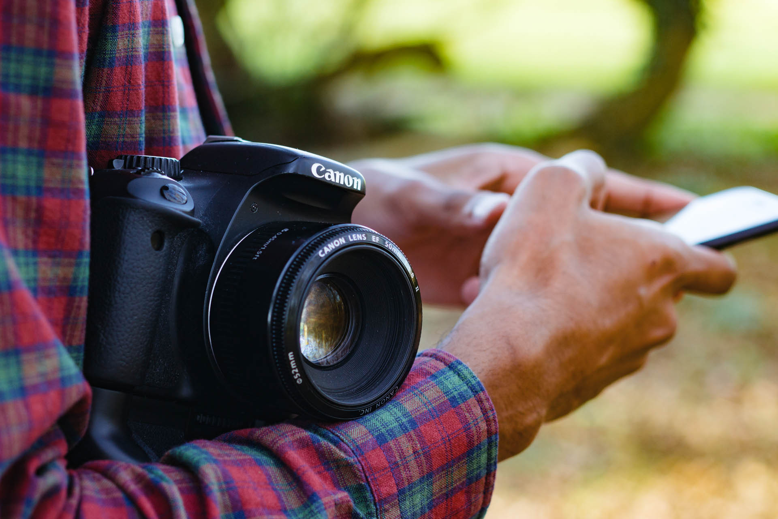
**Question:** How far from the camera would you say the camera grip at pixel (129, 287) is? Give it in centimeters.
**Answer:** 33.5 centimeters from the camera.

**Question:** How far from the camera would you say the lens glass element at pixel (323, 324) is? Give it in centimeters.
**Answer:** 37.4 centimeters from the camera.

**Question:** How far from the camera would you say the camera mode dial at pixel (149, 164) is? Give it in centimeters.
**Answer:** 34.4 centimeters from the camera.

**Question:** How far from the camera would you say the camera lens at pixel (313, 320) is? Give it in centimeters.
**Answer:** 36.9 centimeters from the camera.

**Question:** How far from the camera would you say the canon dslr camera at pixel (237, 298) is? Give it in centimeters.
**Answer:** 34.7 centimeters from the camera.

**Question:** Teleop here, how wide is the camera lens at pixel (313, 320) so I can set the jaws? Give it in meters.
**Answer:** Probably around 0.066 meters.

